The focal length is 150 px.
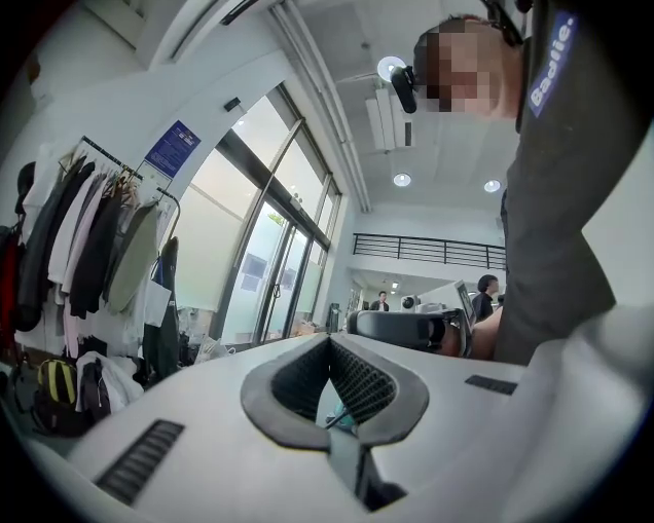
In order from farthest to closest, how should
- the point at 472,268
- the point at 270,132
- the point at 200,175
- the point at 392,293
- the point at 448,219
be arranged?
the point at 392,293, the point at 448,219, the point at 472,268, the point at 270,132, the point at 200,175

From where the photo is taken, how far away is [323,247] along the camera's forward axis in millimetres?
4189

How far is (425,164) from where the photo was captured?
3.803 metres

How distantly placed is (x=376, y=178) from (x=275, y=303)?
498.9cm

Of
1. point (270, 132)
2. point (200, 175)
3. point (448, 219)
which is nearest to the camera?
point (200, 175)

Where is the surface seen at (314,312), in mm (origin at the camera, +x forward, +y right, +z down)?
(3960, -338, 1356)

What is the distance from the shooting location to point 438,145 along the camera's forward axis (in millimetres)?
3062

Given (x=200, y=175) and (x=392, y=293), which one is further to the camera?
(x=392, y=293)

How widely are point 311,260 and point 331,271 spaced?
0.739 m

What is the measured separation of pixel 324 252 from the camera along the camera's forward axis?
4312 millimetres

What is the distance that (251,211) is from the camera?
6.629 ft

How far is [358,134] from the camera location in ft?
11.383

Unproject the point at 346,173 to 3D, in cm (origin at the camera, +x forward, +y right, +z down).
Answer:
(416.4, 55.8, -260.3)

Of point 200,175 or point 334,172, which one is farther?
point 334,172

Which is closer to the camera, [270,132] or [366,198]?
[270,132]

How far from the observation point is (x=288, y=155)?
2602mm

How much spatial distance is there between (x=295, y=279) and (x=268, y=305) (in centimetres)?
86.2

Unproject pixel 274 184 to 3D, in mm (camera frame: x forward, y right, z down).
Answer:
(2287, -860, -1251)

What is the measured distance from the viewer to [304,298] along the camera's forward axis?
360.3 cm

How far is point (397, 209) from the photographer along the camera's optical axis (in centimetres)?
531.5

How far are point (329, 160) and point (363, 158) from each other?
1.251m

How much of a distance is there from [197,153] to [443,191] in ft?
21.258

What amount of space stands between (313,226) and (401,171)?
354.7cm
